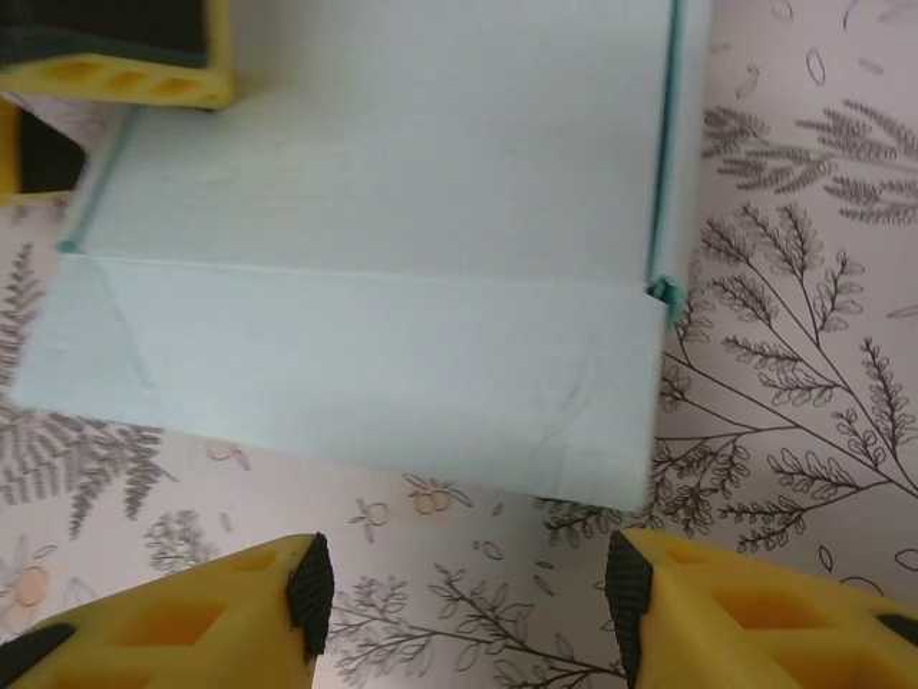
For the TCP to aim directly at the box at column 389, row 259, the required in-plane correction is 2cm to the left and 4cm up.
